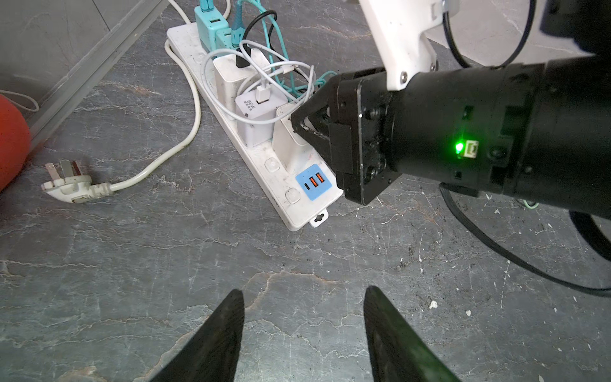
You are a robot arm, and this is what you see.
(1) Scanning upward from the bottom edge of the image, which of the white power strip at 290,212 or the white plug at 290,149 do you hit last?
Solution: The white plug.
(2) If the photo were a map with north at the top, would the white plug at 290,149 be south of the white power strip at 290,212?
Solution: No.
